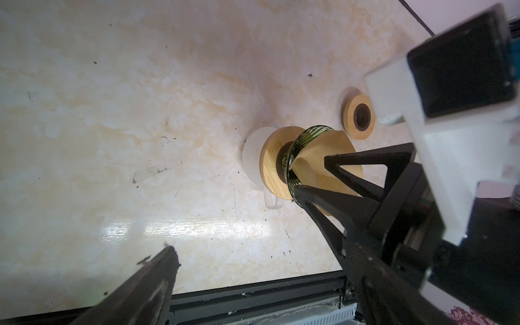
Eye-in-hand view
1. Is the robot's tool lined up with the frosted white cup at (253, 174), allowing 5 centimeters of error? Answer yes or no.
No
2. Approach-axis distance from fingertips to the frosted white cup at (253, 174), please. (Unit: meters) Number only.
0.21
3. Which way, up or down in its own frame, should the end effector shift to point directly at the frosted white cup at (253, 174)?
down
